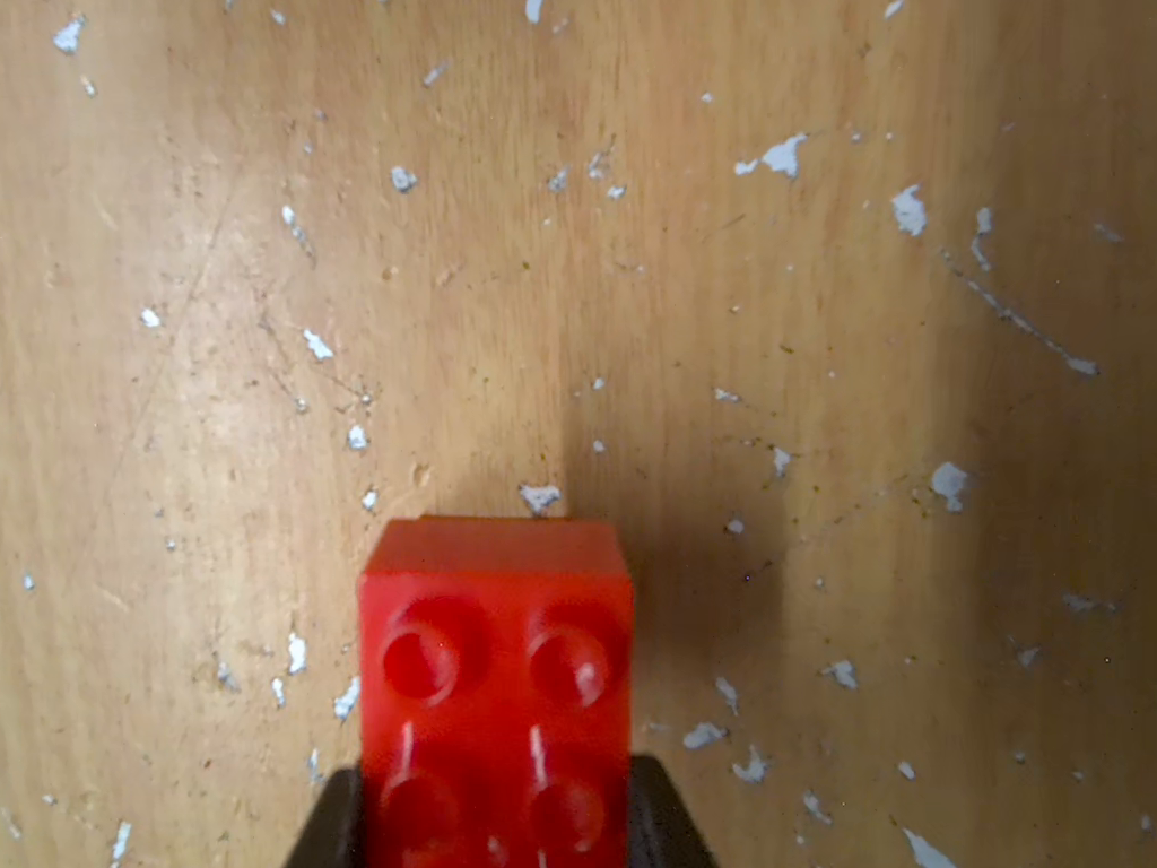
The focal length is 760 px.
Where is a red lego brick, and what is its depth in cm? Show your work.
Pixel: (496, 608)
Edge pixels: (366, 787), (626, 787)
Size in the image = 626 − 366 = 260 px
Physical size ≈ 2.7 cm
Depth = focal length × physical size ÷ size in the image = 760 × 2.7 ÷ 260 = 7.9 cm
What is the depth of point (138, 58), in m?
0.150
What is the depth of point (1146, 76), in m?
0.136
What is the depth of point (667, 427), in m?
0.150
